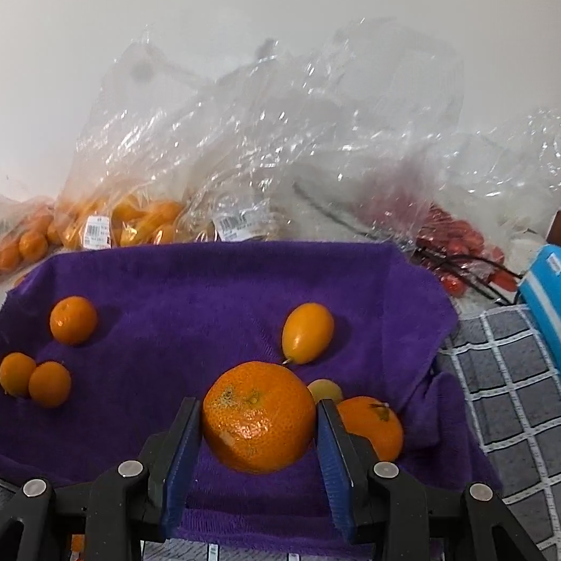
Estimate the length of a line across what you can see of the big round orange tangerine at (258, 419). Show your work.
Physical size ≈ 4.0 cm
Endpoints: (258, 361), (258, 474)
Size in the image = 474 − 361 = 113 px
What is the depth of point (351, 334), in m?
0.228
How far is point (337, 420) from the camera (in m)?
0.099
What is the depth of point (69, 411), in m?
0.199
